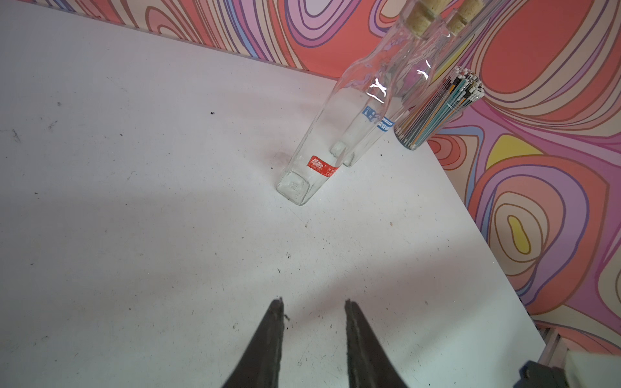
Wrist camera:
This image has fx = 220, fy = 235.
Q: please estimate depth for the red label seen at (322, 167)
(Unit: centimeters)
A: around 26 centimeters
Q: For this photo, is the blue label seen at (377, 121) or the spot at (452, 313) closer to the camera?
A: the blue label seen at (377, 121)
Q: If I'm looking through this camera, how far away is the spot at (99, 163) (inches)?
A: around 10 inches
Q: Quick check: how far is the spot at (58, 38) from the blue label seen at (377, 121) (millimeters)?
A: around 428 millimeters
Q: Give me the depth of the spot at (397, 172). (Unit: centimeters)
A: around 51 centimeters
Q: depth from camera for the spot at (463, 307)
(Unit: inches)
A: around 16 inches
